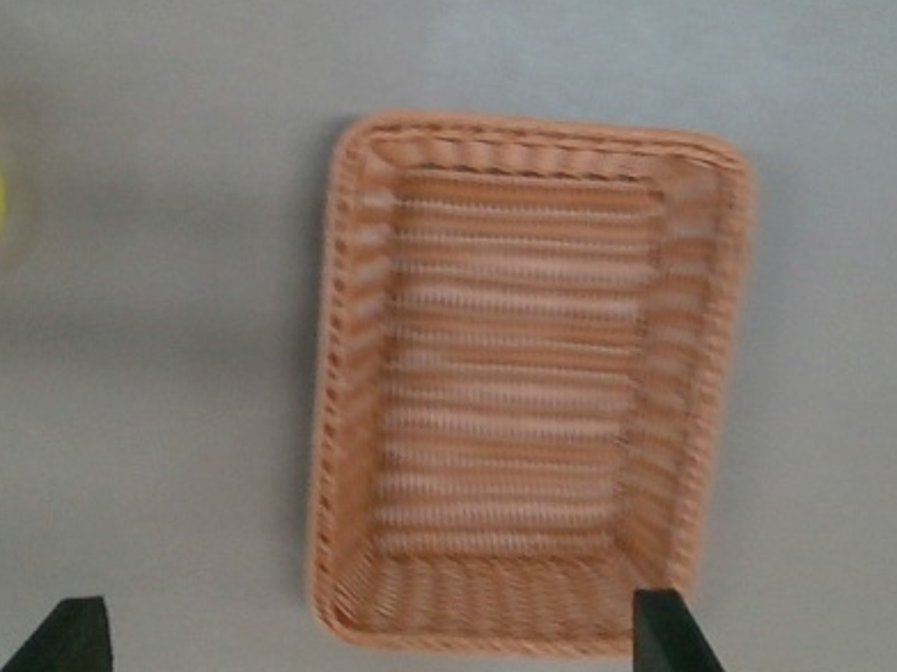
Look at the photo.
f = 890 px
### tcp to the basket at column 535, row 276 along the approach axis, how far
41.8 cm

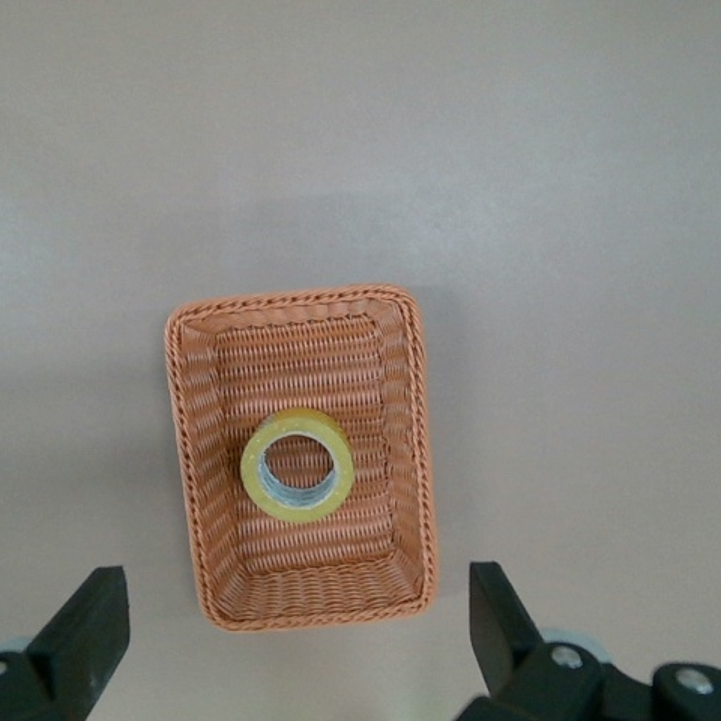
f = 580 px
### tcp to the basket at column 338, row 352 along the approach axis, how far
44.8 cm

